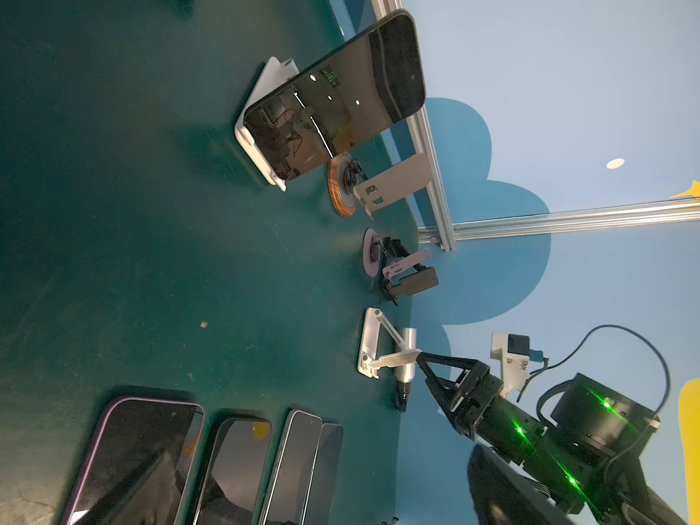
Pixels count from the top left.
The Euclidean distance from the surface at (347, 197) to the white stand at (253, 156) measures 0.196 m.
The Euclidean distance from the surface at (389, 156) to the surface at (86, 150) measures 0.571 m.
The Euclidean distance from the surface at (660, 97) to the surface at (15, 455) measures 0.838 m.
